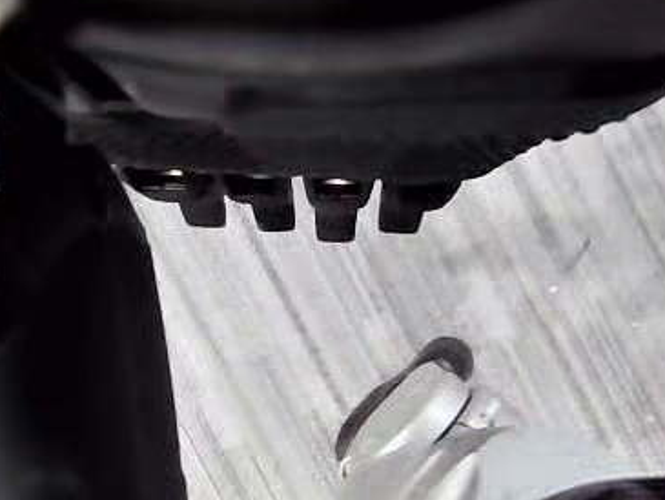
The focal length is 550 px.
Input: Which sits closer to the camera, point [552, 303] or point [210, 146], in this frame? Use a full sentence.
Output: Of point [552, 303] and point [210, 146], the camera is closer to point [210, 146].
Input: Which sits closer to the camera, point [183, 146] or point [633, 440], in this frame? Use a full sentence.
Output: Of point [183, 146] and point [633, 440], the camera is closer to point [183, 146].
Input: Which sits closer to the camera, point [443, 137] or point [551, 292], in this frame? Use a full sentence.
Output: Of point [443, 137] and point [551, 292], the camera is closer to point [443, 137].
